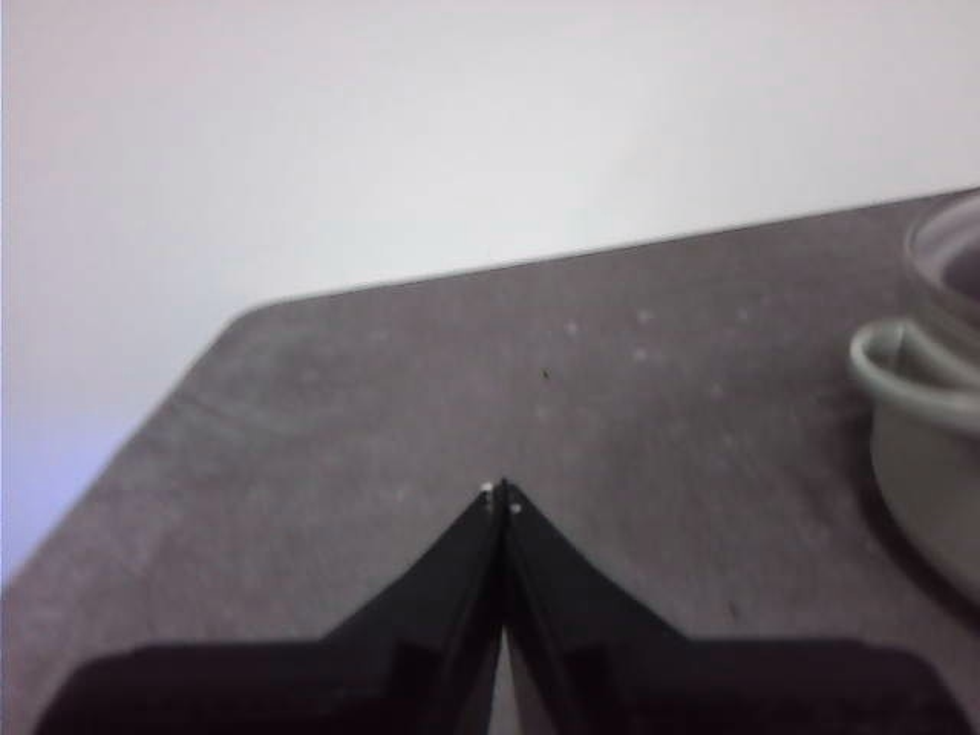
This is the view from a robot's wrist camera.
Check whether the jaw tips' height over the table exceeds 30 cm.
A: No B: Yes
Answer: A
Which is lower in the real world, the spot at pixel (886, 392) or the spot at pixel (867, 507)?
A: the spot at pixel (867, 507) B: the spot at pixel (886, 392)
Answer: A
